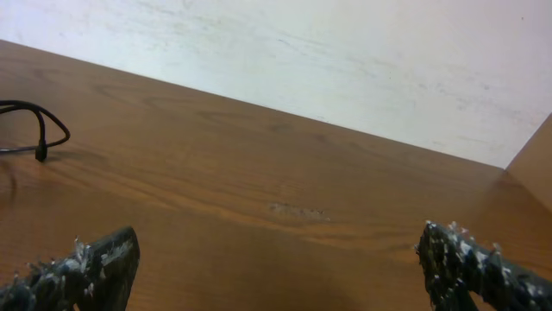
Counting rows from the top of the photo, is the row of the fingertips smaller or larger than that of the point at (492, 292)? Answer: Smaller
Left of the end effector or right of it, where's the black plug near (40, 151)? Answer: Left
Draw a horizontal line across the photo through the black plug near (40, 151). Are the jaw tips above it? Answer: No
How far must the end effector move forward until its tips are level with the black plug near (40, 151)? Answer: Roughly 8.7 in
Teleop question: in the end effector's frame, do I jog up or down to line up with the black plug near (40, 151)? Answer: Down
